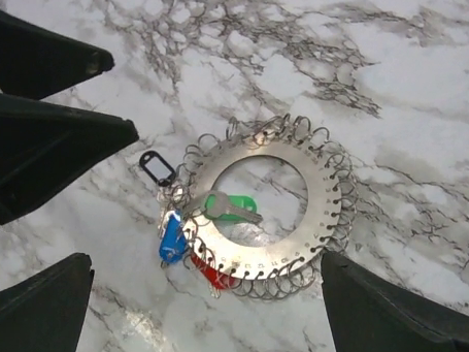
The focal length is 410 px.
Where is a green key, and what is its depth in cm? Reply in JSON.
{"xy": [243, 201], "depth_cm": 35.8}
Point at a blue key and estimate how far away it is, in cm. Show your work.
Pixel: (172, 245)
Edge pixels: (167, 263), (181, 219)
Apparent size = √((181 - 167)² + (263 - 219)²) = 46 px
Real size ≈ 4.1 cm
Distance = focal length · real size / apparent size = 410 · 4.1 / 46 = 36.5 cm
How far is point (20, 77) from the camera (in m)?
0.269
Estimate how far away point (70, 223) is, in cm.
40.5
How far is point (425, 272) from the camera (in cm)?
29.8
